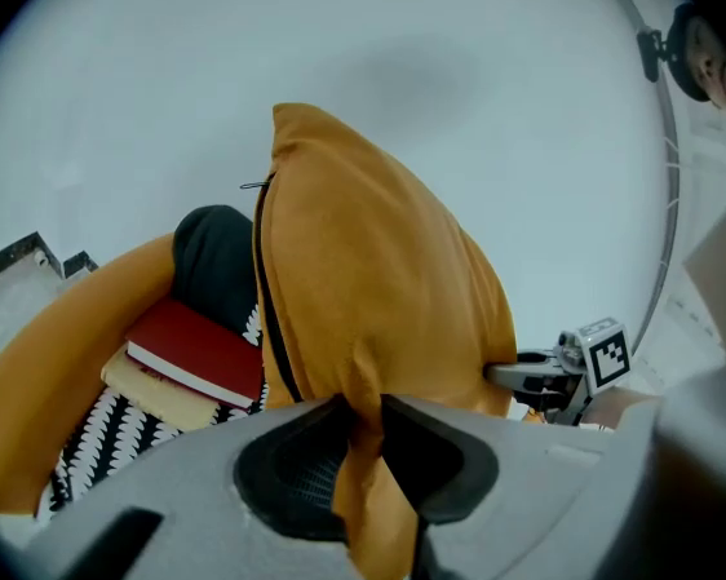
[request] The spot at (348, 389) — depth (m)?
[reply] About 0.098 metres.
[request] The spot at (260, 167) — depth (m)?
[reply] About 0.372 metres.
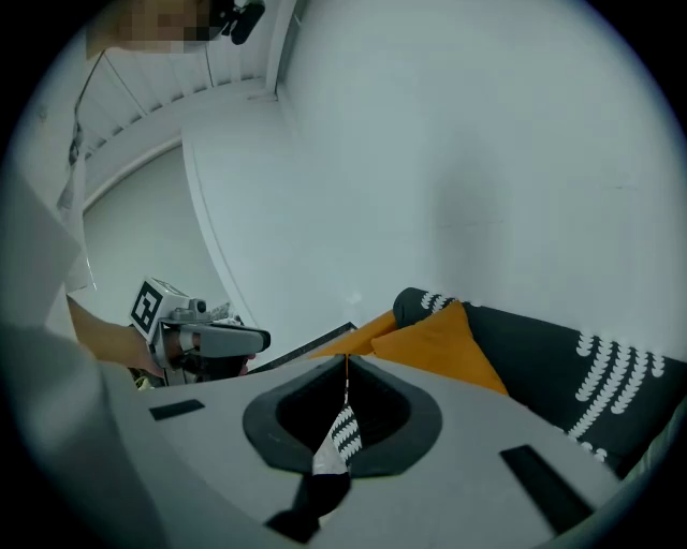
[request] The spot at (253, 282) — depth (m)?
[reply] About 1.305 metres.
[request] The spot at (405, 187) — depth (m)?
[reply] About 0.613 metres.
